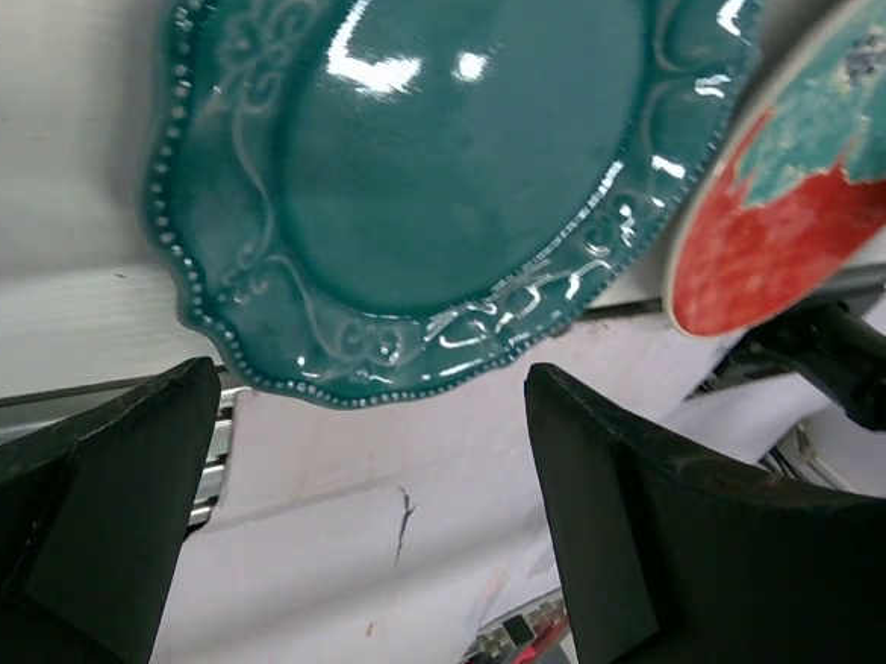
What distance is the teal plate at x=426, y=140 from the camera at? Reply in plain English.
From the lens, the teal plate at x=426, y=140 is about 18.5 cm away.
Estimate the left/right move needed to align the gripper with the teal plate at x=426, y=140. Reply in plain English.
The left/right gap between the gripper fingers and the teal plate at x=426, y=140 measures 1.6 cm to the right.
